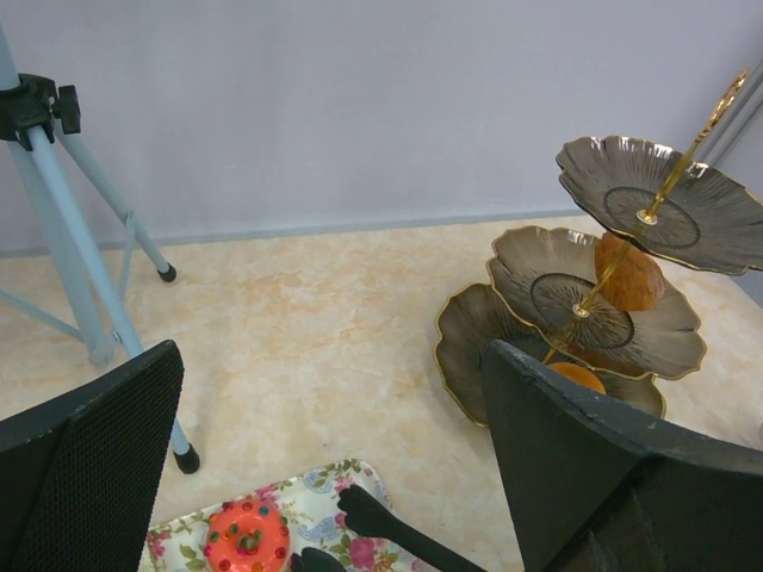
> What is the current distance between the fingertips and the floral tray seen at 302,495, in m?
roughly 0.357 meters
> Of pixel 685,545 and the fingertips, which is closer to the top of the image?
The fingertips are nearer the top of the image than pixel 685,545.
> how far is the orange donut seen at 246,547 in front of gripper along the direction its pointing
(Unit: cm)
About 2.1 centimeters along the axis.
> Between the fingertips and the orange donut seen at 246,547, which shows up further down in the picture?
The orange donut seen at 246,547 is further down in the picture.
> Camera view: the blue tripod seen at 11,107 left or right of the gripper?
The answer is left.
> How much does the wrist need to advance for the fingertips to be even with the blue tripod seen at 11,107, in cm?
About 19.2 centimeters.
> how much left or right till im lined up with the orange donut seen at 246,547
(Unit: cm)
About 6.6 centimeters left.
